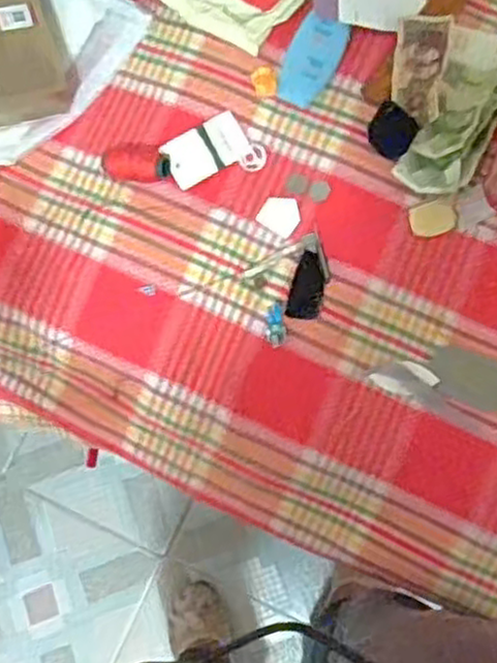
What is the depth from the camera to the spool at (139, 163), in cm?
64.4
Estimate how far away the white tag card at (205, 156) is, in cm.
66.0
